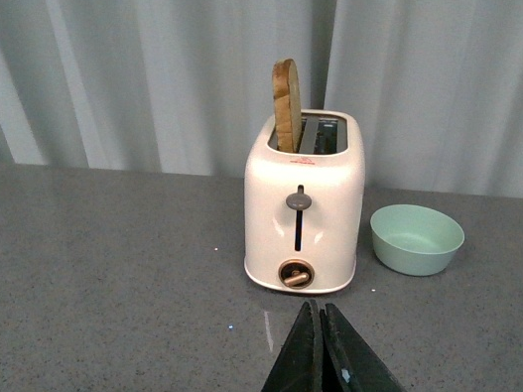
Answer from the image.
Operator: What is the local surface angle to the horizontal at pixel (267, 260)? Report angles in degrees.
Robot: 90°
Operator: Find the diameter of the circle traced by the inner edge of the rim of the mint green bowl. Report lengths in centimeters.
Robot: 12.1 cm
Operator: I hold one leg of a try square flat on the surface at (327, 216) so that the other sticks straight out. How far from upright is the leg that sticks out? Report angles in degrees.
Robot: 90°
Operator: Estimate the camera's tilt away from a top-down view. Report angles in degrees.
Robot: 64°
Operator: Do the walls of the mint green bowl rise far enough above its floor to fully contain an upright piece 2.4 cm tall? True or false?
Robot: true
